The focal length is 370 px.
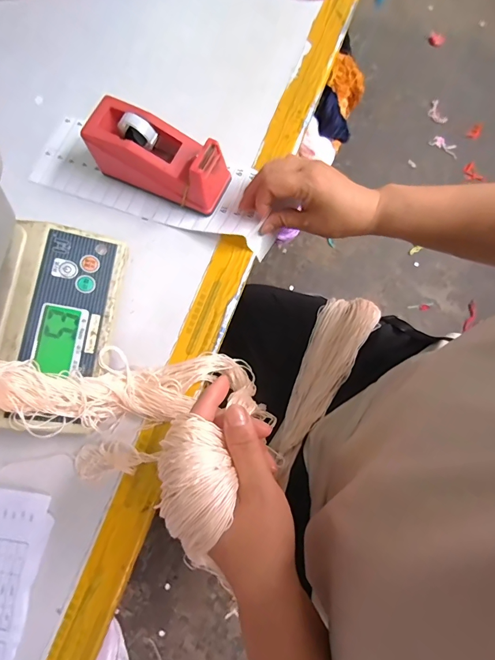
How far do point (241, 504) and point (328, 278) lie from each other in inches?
37.34

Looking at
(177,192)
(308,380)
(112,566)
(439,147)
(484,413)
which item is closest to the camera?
(484,413)

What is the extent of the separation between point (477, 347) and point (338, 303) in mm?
305

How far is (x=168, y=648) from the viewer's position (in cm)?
87.7

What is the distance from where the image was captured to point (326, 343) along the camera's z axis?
500mm

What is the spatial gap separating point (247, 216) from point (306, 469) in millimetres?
312

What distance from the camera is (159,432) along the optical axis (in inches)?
14.80

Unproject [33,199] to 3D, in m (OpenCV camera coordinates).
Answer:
(-0.258, -0.158, 0.451)

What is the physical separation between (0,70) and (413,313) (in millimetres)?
1058

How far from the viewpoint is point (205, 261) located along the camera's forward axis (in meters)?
0.42

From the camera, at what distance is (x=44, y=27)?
52.7cm

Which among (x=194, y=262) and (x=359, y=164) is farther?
(x=359, y=164)

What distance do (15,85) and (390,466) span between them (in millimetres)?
643

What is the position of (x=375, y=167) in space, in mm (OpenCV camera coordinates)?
(425, -542, 1244)

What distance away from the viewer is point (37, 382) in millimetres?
326

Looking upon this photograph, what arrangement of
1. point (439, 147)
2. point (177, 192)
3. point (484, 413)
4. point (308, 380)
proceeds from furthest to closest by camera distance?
point (439, 147), point (308, 380), point (177, 192), point (484, 413)

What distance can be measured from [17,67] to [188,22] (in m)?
0.24

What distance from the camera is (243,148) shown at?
461 mm

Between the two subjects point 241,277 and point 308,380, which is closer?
point 241,277

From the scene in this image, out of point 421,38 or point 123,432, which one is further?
point 421,38

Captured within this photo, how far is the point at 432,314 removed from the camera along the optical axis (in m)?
1.08

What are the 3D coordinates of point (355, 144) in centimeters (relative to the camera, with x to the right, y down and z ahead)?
(35.2, -60.6, 122.2)

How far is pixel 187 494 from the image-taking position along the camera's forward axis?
23.0 centimetres
